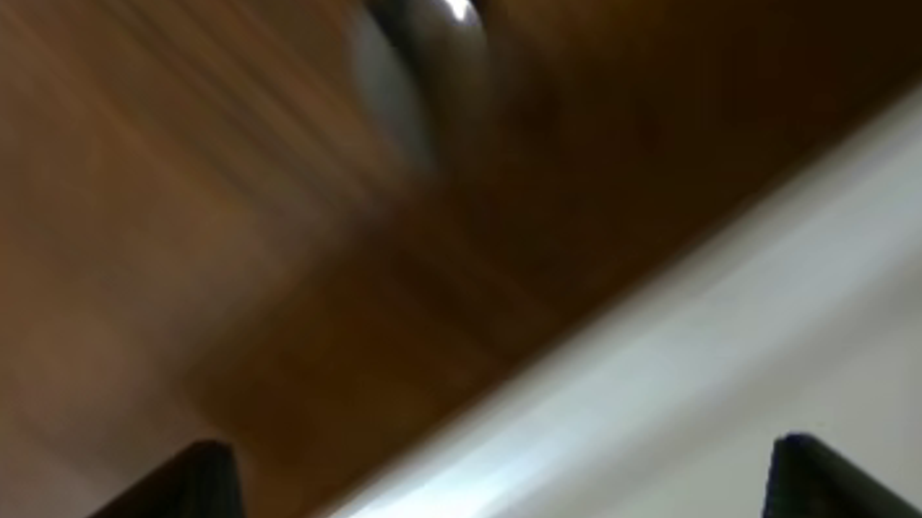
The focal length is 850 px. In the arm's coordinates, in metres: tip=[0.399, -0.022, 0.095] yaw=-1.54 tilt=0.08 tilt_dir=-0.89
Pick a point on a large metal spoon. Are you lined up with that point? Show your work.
Large metal spoon: at (418, 29)
Where the gripper would land: (480, 150)
Offset right in the image ≈ -0.013 m
Offset up in the image ≈ 0.027 m
Image right, in the arm's axes = (cos(yaw), sin(yaw)) = (cos(-1.54), sin(-1.54)) = (0.031, -1.000)
Image up, in the arm's axes = (-sin(yaw), cos(yaw)) = (1.000, 0.031)
Move = offset right × image right + offset up × image up = -0.013 × (0.031, -1.000) + 0.027 × (1.000, 0.031) = (0.027, 0.014) m
Goal = tip + move = (0.399, -0.022) + (0.027, 0.014) = (0.426, -0.008) m
Length of the move = √(0.027² + 0.014²) = 0.030 m
Lined up (within 0.02 m)? 0.030 ≥ 0.02, so no
